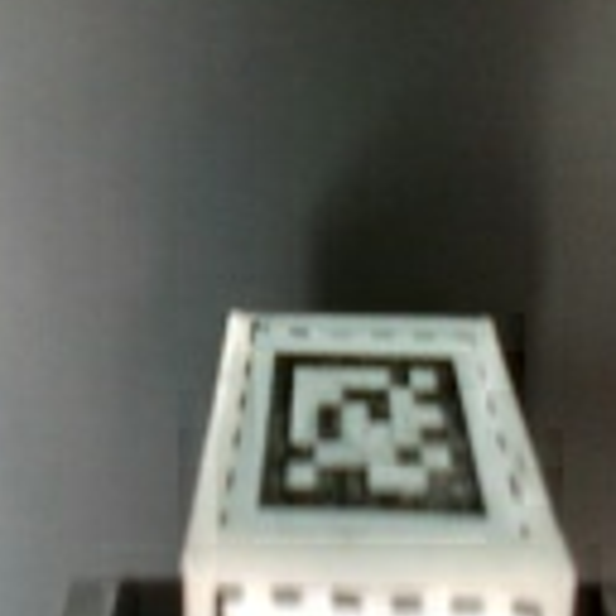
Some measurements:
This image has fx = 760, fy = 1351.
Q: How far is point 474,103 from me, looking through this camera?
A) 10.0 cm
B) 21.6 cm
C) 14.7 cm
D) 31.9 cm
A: A)
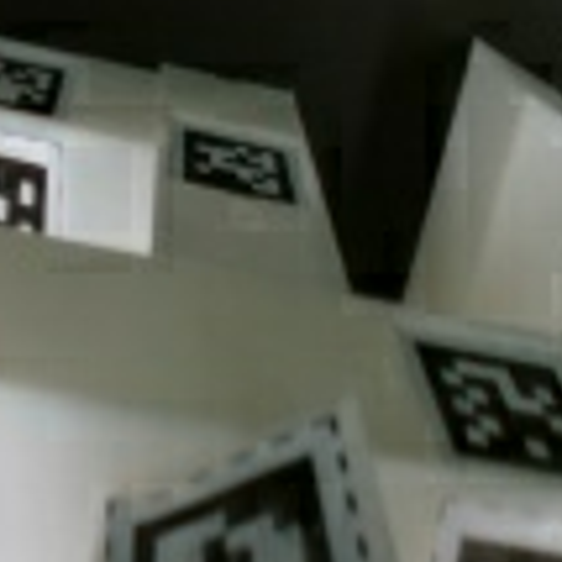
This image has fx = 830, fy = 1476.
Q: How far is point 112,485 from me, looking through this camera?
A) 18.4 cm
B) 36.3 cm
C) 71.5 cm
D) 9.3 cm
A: D)
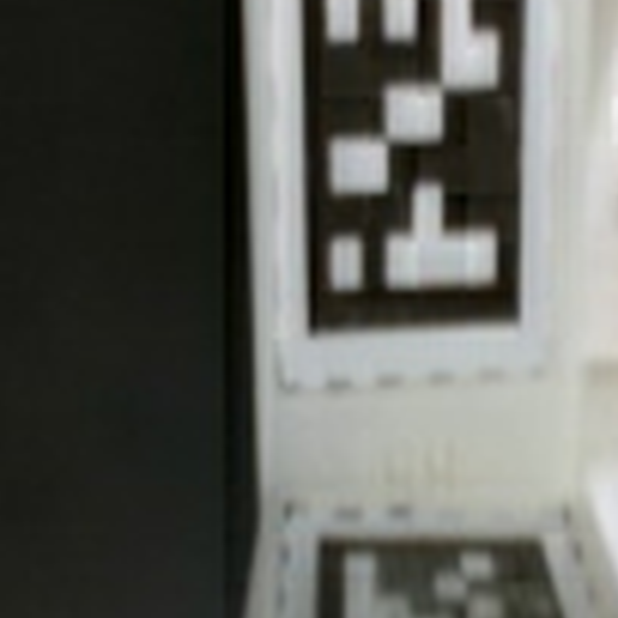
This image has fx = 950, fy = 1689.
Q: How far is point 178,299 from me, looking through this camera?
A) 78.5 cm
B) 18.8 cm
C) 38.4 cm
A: B)
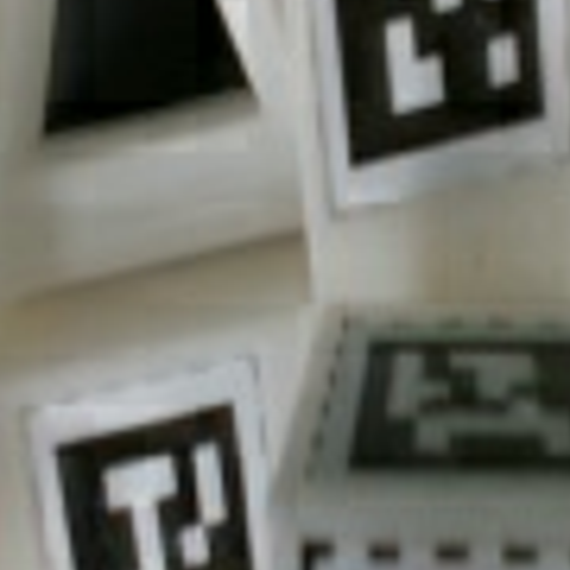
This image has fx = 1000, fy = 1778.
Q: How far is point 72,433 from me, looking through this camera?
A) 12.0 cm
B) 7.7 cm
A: A)
